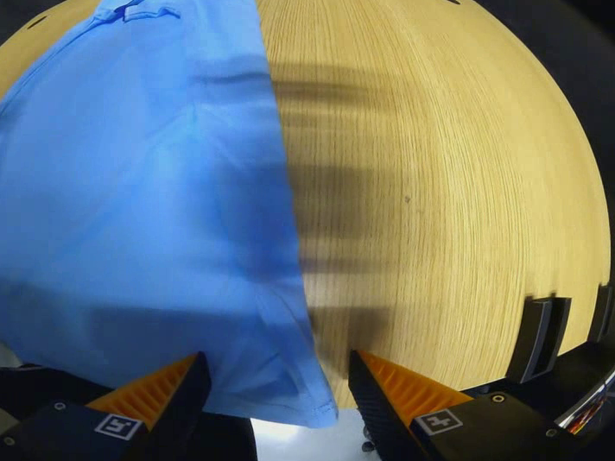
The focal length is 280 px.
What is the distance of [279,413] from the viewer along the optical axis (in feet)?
0.42

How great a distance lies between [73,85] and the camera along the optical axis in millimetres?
134

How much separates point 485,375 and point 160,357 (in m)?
0.22

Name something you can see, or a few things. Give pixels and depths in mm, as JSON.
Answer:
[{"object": "desk", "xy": [451, 182], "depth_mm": 158}, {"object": "shirt", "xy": [131, 198], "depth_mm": 131}]

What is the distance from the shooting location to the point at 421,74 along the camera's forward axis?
17.5 centimetres

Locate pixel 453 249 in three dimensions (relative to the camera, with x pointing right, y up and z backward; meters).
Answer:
(0.088, -0.012, -0.151)

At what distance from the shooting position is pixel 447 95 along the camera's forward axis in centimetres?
17.4

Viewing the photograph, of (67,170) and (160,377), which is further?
(67,170)

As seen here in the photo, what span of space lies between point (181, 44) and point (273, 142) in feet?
0.43

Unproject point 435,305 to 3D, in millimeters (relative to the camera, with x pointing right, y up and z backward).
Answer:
(76, -48, -144)

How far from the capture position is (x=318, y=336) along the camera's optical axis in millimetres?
135

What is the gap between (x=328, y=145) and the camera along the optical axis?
151 millimetres

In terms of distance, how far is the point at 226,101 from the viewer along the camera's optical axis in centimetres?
14.6

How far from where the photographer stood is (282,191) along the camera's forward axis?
0.468 feet

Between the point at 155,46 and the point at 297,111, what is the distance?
14.3 centimetres

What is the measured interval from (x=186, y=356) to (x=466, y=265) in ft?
0.56

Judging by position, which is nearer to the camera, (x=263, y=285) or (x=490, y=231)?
(x=263, y=285)
